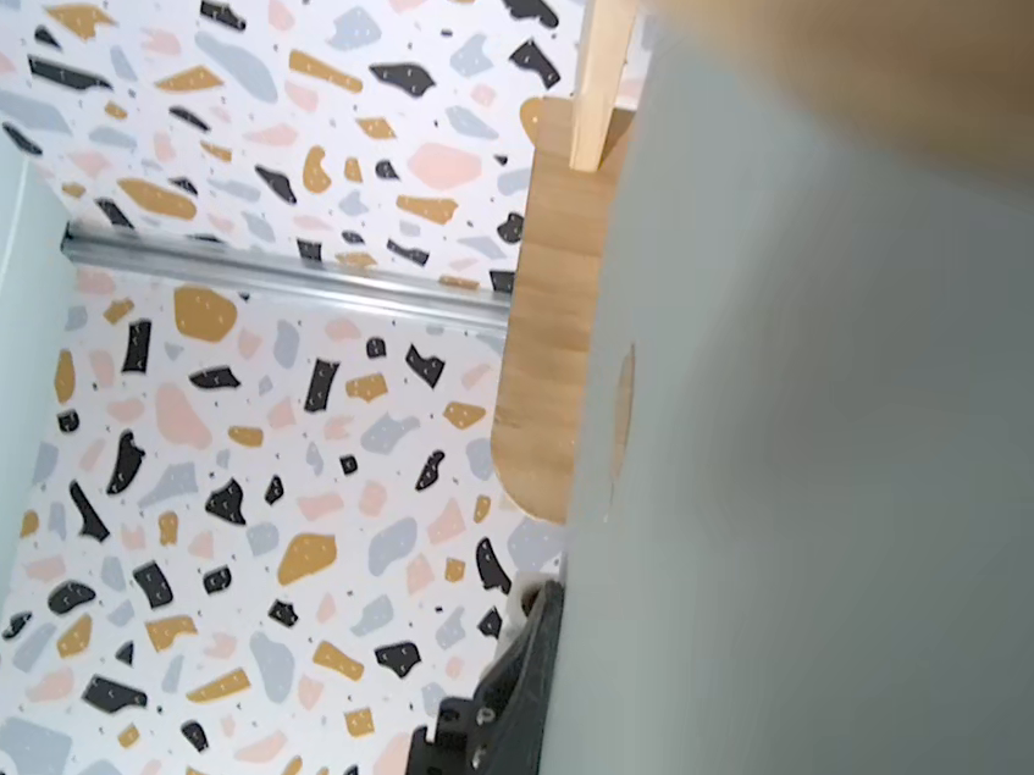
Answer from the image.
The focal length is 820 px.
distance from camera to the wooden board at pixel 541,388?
around 39.7 cm
